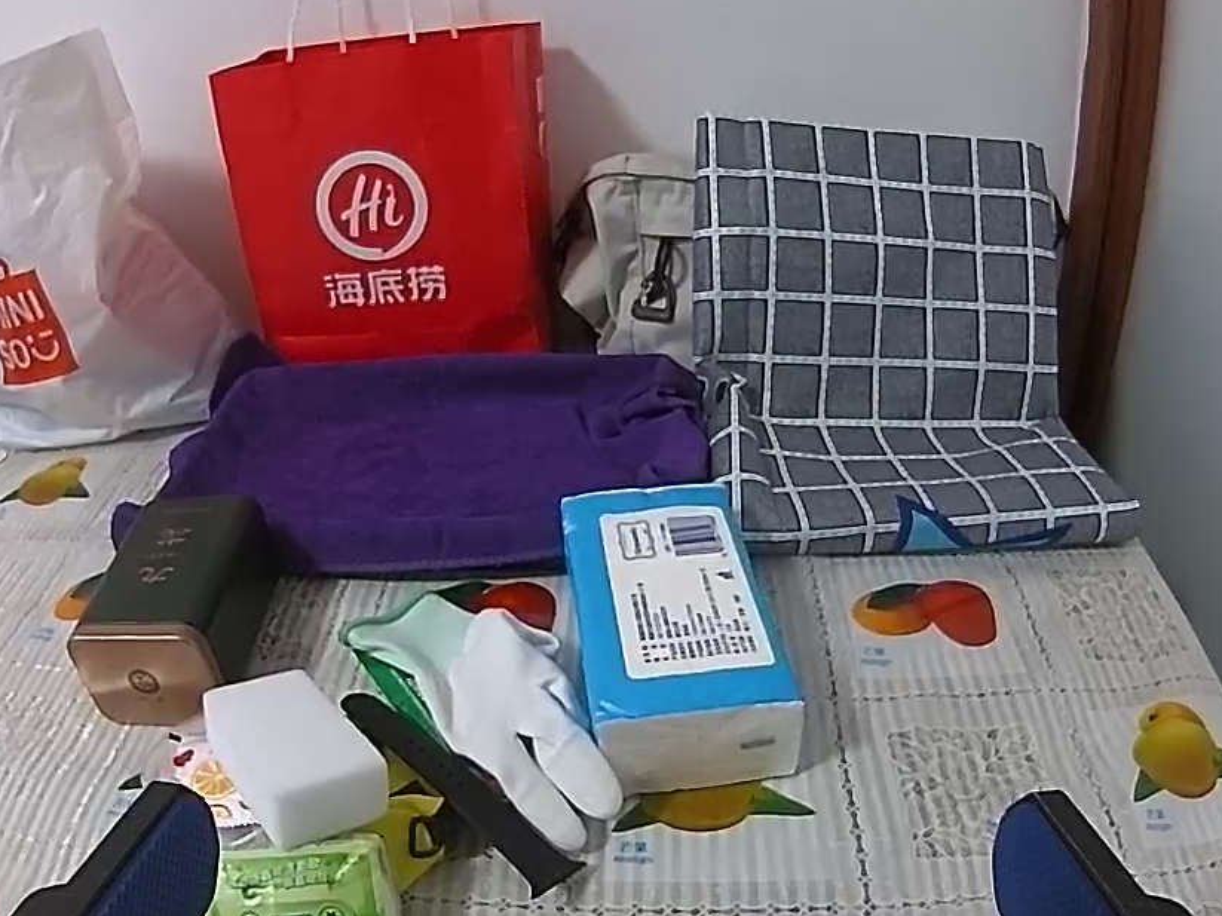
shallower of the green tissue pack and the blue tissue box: The green tissue pack.
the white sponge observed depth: 32 centimeters.
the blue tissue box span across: 9 centimeters.
